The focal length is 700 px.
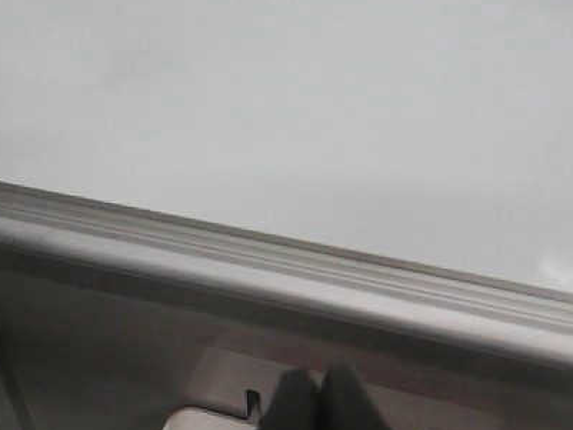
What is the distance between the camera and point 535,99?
0.211m

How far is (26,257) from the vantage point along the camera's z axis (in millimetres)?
240

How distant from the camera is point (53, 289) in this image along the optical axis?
25.2 cm

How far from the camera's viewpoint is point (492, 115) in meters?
0.213

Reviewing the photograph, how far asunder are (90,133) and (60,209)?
0.027 metres

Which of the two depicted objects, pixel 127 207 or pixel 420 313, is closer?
pixel 420 313

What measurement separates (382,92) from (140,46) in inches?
3.25

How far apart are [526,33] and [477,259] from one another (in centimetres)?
7.1

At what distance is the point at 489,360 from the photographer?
0.211m

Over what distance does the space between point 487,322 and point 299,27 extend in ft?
0.362

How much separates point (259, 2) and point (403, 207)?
3.23 inches

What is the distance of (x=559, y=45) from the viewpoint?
21.0 cm

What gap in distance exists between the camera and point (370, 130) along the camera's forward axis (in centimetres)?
22.1

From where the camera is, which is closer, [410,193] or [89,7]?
[410,193]

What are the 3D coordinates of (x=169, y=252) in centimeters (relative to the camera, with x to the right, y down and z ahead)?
(-3.8, 1.2, 22.8)

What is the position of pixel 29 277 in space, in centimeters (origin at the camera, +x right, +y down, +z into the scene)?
(-8.9, 2.2, 24.9)

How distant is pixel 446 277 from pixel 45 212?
0.436ft

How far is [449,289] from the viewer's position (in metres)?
0.209

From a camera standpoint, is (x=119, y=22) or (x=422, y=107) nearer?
(x=422, y=107)

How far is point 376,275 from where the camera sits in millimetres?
214

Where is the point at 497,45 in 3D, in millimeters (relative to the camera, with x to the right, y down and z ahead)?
(65, -52, 214)
